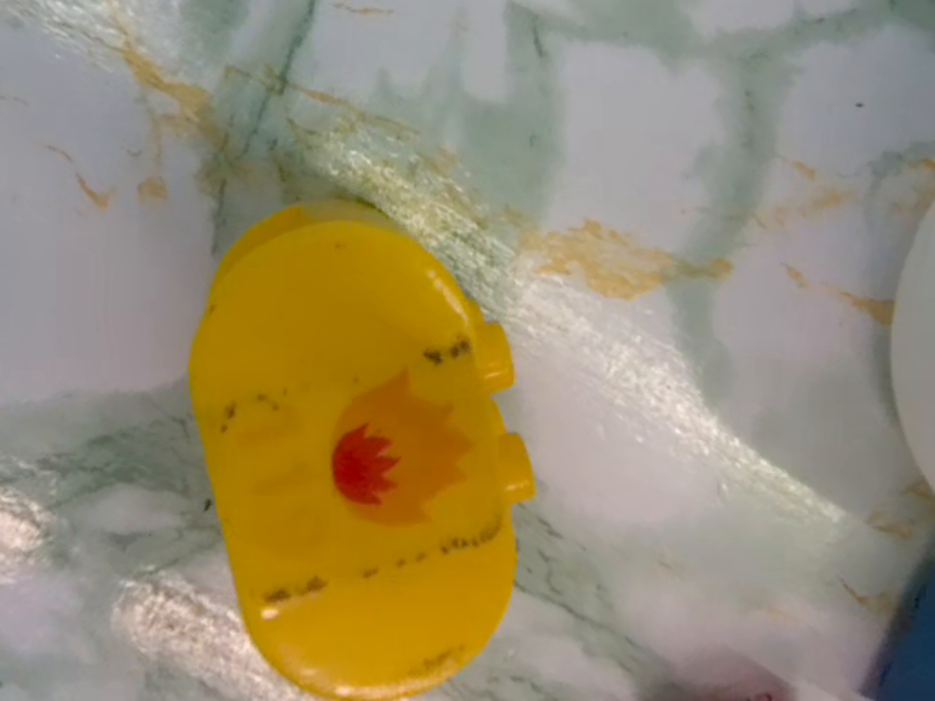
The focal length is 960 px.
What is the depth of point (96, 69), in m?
0.148
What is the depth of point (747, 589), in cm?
17.9
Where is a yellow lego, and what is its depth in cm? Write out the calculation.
Location: (351, 369)
Edges: (213, 482), (501, 417)
Size in pixels = √((501 - 213)² + (482 - 417)²) = 295 px
Real size ≈ 4.0 cm
Distance = focal length × real size / size in pixels = 960 × 4.0 / 295 = 13.0 cm
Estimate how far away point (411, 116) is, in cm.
15.7
